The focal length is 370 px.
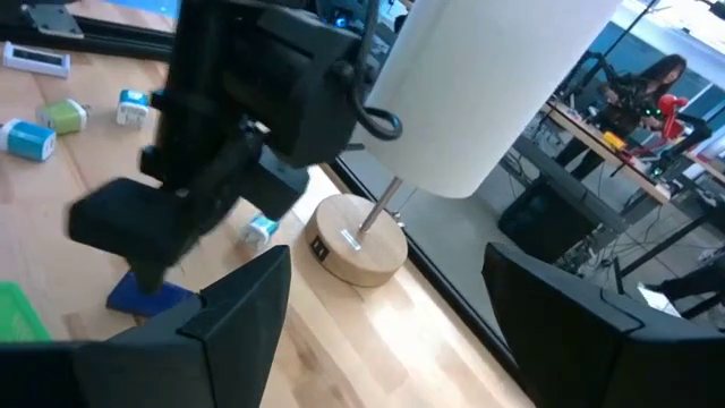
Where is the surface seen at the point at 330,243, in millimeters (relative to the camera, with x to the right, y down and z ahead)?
(-38, 51, 454)

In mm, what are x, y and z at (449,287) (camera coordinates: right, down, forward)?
(126, 124, 531)

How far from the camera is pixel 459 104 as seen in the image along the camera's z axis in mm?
315

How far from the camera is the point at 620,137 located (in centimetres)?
268.3

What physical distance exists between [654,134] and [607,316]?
11.008ft

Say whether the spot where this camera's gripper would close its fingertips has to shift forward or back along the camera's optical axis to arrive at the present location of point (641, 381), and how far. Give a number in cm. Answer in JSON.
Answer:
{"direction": "back", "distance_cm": 5.3}

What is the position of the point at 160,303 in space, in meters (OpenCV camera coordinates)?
(-0.175, 0.089, 0.320)

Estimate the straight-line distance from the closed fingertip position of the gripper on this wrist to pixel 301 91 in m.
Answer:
0.107

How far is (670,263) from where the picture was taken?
11.641 feet

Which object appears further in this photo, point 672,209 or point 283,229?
point 672,209

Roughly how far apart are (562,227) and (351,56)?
2.830m

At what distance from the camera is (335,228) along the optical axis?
0.477 metres

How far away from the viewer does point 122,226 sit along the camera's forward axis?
0.193 meters

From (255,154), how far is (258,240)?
0.201 m

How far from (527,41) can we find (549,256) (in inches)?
110.11

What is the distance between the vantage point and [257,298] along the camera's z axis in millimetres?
80

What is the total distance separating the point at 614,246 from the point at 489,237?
5.066ft

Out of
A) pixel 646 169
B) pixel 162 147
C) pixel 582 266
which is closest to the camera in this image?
pixel 162 147

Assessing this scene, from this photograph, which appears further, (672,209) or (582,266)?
(672,209)

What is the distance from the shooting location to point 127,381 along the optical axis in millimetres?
42

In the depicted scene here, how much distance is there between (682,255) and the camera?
11.512ft

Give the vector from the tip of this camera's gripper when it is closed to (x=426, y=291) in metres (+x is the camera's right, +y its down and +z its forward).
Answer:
(0.083, 0.111, 0.420)

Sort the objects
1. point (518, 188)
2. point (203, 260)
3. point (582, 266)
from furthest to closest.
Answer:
point (518, 188)
point (582, 266)
point (203, 260)

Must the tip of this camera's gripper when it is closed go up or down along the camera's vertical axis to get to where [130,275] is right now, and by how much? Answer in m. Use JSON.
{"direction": "down", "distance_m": 0.047}

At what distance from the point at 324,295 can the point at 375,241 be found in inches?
4.08

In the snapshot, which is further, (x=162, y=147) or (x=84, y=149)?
(x=84, y=149)

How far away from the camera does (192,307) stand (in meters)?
0.068
